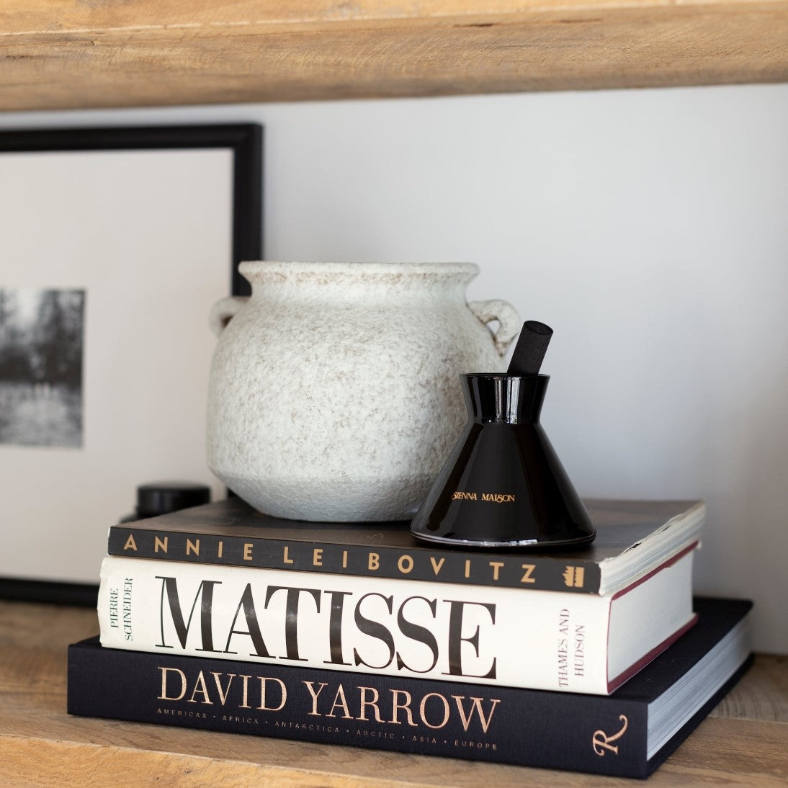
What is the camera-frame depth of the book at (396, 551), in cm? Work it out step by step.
Opposite edges: (106, 539), (696, 543)
Physical span across the line of sight ≈ 34.9 cm
Span in the image = sqrt((696 - 106)^2 + (543 - 539)^2) = 590 px
Focal length ≈ 1850 px
Distance = focal length * physical span / span in the image = 1850 * 34.9 / 590 = 109.4 cm
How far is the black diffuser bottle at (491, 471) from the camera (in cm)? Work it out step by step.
Opposite edges: (410, 530), (595, 530)
Physical span across the line of sight ≈ 10.8 cm
Span in the image = 595 - 410 = 185 px
Distance = focal length * physical span / span in the image = 1850 * 10.8 / 185 = 108.0 cm
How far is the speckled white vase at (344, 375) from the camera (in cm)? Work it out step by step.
Opposite edges: (210, 324), (519, 324)
Physical span across the line of sight ≈ 19.2 cm
Span in the image = 519 - 210 = 309 px
Distance = focal length * physical span / span in the image = 1850 * 19.2 / 309 = 115.0 cm
